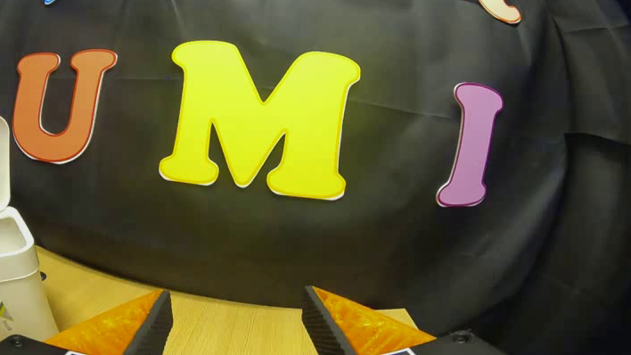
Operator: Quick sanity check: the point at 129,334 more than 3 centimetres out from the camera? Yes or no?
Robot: Yes
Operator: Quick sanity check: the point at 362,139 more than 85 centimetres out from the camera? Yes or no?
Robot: No
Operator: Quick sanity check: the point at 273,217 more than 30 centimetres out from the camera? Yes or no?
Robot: Yes
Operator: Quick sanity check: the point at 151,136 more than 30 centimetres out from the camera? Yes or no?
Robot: Yes
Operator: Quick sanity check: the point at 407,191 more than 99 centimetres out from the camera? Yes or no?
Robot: No
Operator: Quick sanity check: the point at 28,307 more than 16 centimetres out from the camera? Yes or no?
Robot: Yes
